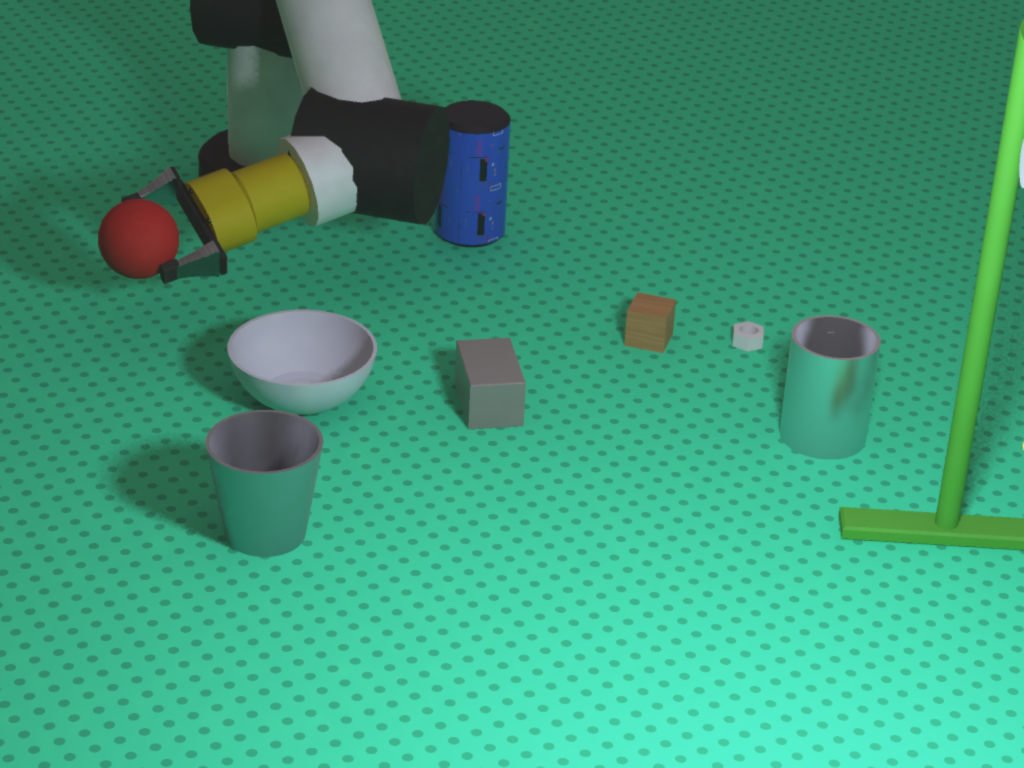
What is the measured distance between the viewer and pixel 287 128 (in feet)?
7.08

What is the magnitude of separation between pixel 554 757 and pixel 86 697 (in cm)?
31.9

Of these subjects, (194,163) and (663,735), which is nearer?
(663,735)

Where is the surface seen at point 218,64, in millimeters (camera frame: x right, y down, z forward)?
(-312, -340, 2461)

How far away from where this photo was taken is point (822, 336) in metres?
1.88

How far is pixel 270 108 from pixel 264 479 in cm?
58.3

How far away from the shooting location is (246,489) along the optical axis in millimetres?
1667

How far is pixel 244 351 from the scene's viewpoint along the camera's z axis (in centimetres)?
190.0

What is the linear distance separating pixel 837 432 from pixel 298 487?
0.45 m

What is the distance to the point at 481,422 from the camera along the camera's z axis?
1.87 metres

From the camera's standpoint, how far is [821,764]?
1539mm

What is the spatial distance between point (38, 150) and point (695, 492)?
823mm

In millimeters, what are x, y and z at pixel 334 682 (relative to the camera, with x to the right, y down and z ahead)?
(-122, 205, 1589)

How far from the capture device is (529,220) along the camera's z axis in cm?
218.8

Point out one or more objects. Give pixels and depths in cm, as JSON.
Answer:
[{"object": "cup", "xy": [264, 497], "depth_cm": 167.1}, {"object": "block", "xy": [650, 322], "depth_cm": 197.7}]

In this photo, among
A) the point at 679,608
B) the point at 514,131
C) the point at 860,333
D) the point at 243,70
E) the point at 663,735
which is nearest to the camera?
the point at 663,735

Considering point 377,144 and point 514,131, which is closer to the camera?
point 377,144

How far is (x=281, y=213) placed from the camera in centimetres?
195.5
